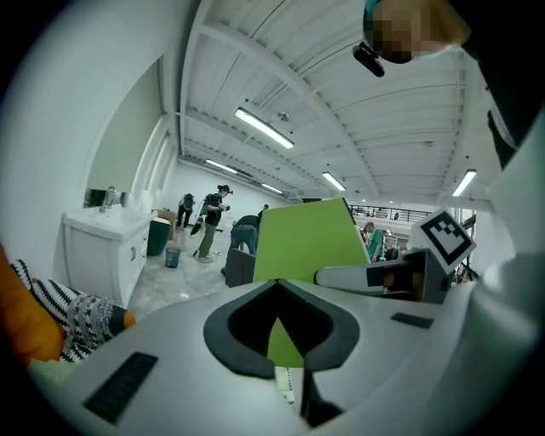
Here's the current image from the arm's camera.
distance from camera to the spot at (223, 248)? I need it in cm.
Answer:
337.4
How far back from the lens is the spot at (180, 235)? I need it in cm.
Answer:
323.3
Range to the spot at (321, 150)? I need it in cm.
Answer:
258.7
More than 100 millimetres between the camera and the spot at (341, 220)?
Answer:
yes
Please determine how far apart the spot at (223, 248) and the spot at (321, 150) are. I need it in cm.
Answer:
351.8
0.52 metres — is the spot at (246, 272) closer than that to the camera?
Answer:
no
